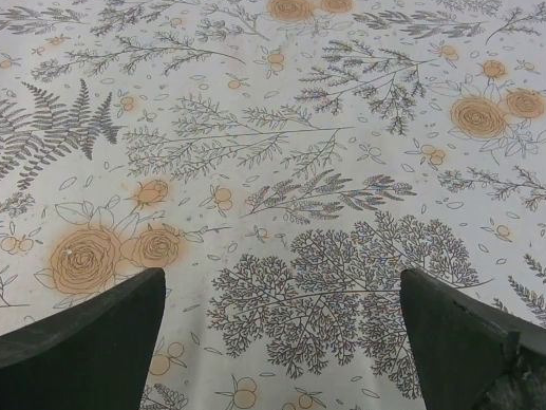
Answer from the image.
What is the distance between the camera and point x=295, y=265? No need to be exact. About 9 inches.
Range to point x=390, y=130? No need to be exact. About 11 inches.
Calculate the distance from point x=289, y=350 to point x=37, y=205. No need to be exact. About 7 inches.
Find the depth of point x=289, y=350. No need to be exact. About 8 inches.
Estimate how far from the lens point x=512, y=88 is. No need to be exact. About 12 inches.
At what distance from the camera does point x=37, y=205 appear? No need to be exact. About 10 inches.
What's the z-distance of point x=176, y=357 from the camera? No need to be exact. About 8 inches.
